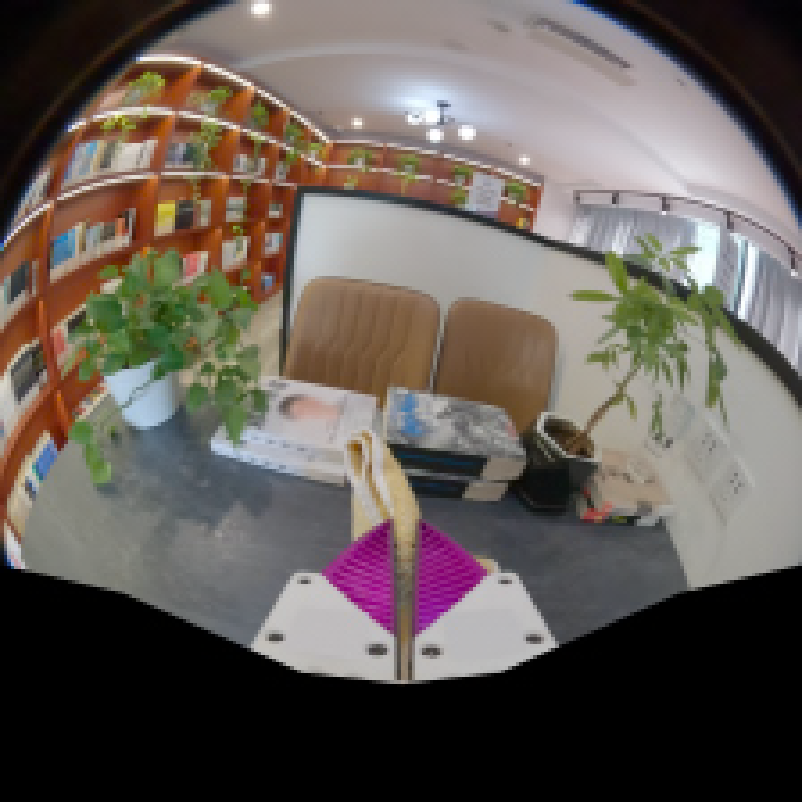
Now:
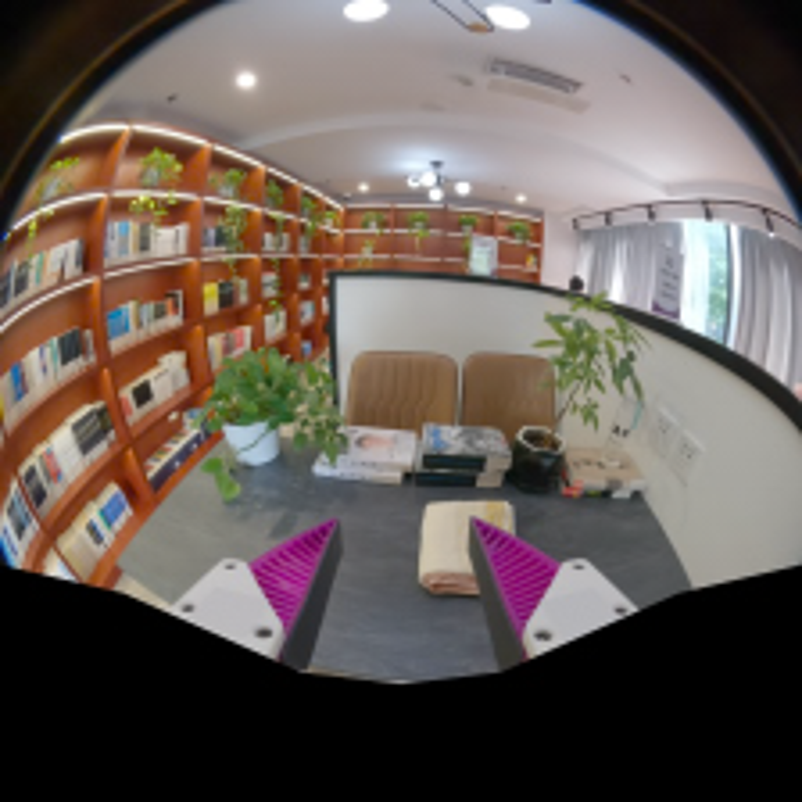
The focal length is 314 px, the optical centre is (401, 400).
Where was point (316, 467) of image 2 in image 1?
[216, 441]
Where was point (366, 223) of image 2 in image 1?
[353, 159]
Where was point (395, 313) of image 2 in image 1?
[368, 241]
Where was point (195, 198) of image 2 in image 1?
[169, 113]
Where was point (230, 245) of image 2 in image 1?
[198, 162]
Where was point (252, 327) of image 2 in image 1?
[208, 253]
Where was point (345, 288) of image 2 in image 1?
[313, 206]
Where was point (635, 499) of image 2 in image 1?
[658, 528]
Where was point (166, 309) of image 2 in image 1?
[115, 230]
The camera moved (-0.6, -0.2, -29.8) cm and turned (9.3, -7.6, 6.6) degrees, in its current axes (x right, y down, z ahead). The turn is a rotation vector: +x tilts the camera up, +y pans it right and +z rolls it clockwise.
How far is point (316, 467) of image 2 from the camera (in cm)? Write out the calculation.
Match in image 1: (216, 441)
Lens distortion: too large to triangulate
Estimated depth: about 71.4 cm
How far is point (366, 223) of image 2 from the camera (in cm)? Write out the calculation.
Match in image 1: (353, 159)
Lens distortion: too large to triangulate
Estimated depth: about 433.4 cm
